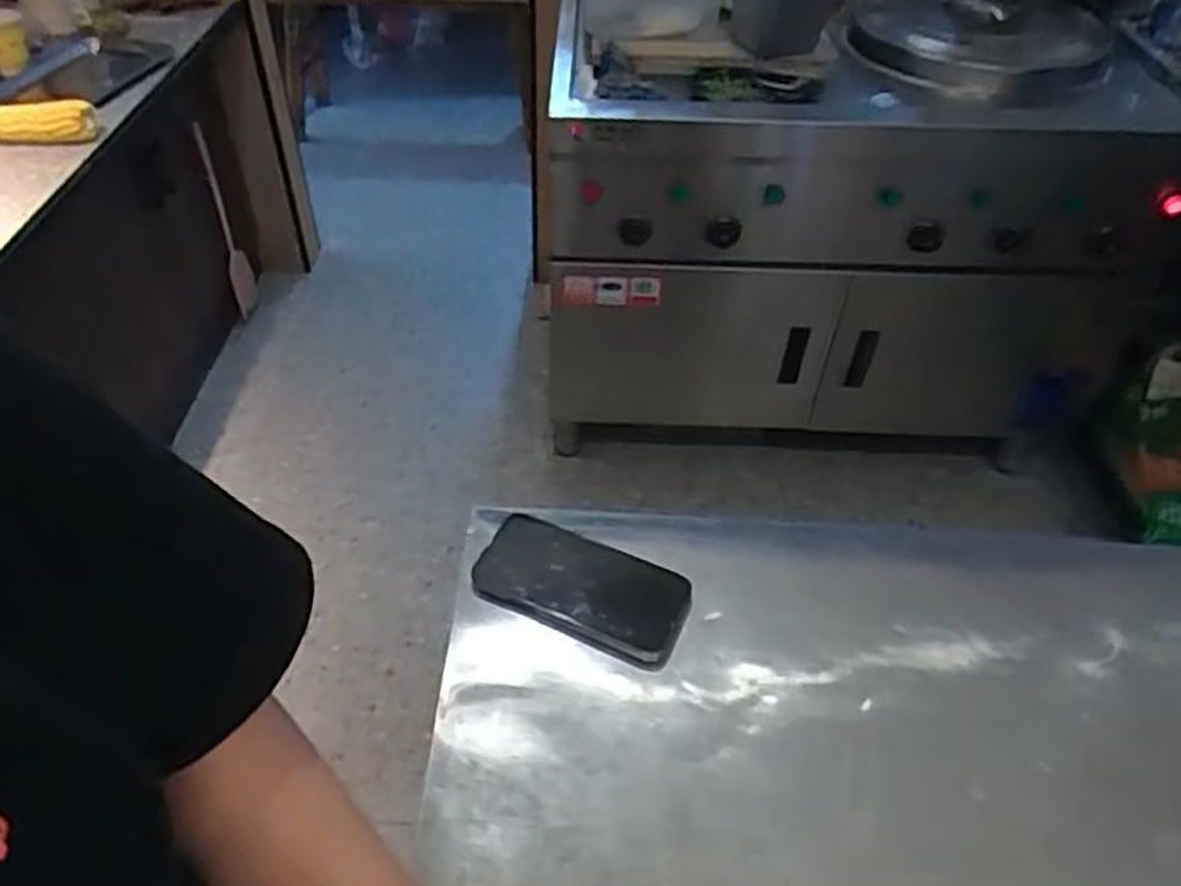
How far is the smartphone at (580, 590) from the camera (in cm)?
64.3
